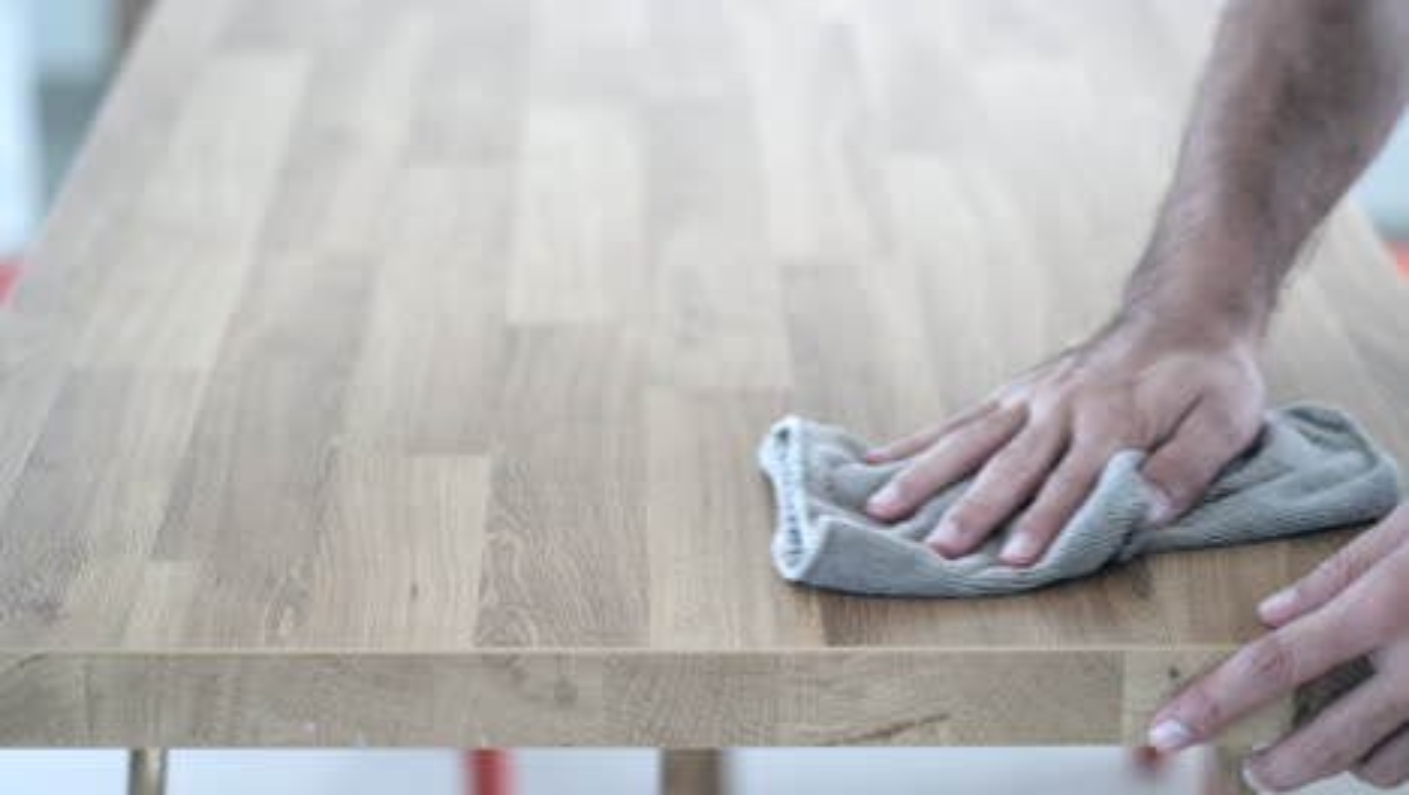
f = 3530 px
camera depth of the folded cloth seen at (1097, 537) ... 4.9 feet
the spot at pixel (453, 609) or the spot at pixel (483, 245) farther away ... the spot at pixel (483, 245)
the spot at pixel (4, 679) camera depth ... 4.7 feet
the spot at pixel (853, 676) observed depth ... 4.8 feet
